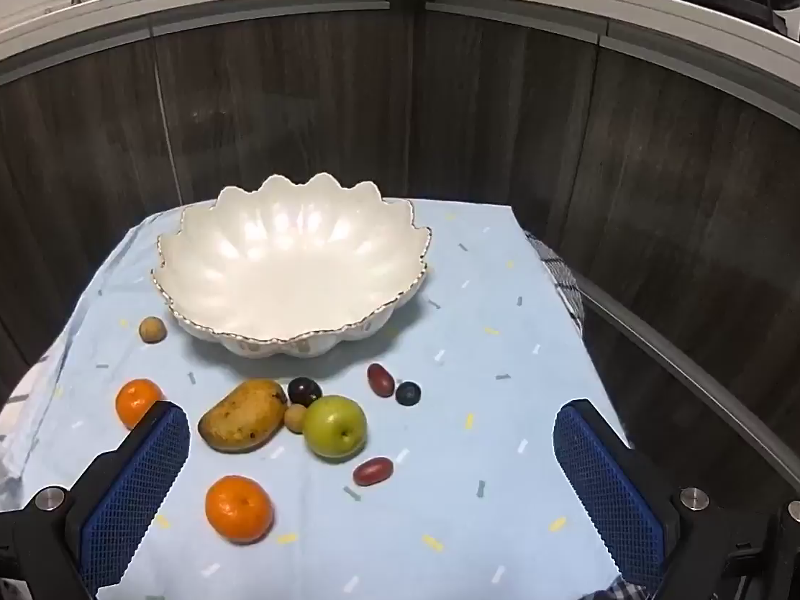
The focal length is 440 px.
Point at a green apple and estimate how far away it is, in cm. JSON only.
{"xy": [334, 423], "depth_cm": 30.2}
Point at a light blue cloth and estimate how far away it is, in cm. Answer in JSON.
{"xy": [478, 539], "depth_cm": 25.9}
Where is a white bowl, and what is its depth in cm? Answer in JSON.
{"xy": [285, 267], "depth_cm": 50.4}
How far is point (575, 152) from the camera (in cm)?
51.3
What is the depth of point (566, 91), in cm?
48.8
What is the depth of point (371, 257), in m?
0.51
